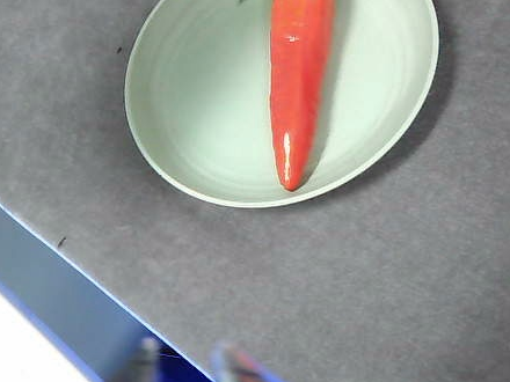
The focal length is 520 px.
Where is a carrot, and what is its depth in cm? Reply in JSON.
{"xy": [303, 4], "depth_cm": 32.3}
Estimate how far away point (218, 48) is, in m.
0.38
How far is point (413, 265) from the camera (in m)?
0.30
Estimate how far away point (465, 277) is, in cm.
28.7
